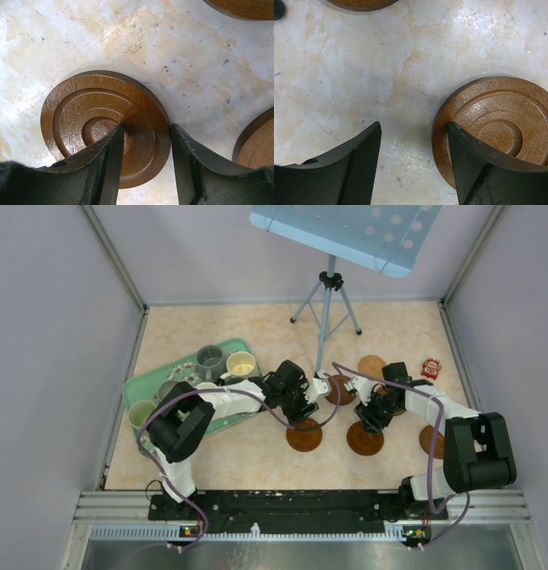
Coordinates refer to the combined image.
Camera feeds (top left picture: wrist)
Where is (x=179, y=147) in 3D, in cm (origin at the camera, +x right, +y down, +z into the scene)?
(2.4, 2.6, 10.2)

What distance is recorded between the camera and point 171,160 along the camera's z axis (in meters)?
0.161

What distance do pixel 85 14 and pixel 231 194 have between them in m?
0.132

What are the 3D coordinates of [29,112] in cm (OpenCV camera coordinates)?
(-9.5, 0.9, 17.2)

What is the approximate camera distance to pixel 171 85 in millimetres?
135

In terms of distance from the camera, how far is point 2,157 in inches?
7.99

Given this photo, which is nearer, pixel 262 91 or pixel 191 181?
pixel 191 181

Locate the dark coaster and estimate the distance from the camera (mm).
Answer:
(82, 115), 154 mm

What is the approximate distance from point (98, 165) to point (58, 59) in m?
0.100

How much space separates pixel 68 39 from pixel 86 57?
17 mm

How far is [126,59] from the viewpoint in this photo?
5.30 inches

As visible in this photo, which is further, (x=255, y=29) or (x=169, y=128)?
(x=169, y=128)

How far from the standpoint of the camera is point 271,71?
0.117 meters

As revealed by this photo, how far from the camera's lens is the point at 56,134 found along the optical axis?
0.547 feet

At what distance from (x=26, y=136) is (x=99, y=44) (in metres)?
0.120

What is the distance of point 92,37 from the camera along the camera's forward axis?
0.440 ft

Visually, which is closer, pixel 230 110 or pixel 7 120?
pixel 230 110

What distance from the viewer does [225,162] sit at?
0.243ft
